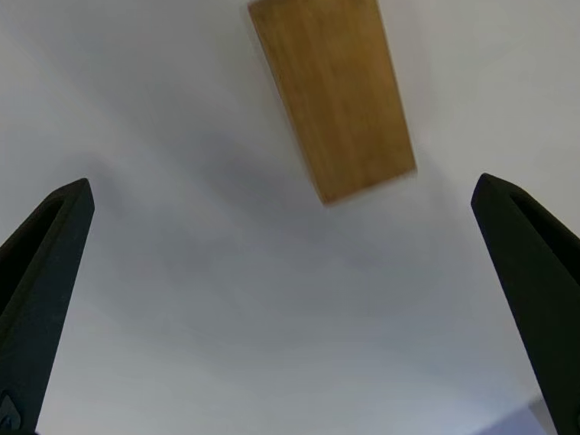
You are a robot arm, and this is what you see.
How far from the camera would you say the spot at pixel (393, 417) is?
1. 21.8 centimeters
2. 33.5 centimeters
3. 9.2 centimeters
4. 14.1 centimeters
2
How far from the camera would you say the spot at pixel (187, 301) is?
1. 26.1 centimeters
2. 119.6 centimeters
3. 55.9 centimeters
1
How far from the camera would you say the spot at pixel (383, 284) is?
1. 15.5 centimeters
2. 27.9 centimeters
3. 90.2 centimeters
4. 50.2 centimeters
2
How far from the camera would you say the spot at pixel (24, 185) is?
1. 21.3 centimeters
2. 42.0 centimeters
1
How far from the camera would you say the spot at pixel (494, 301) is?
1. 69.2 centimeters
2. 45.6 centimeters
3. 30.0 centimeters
3
